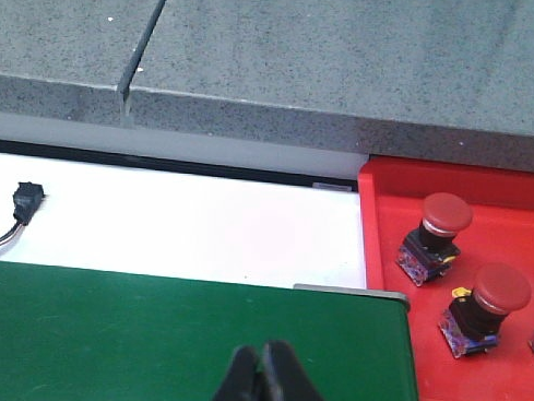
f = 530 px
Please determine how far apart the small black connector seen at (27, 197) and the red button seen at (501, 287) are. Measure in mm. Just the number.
391
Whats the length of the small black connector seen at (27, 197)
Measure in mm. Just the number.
37
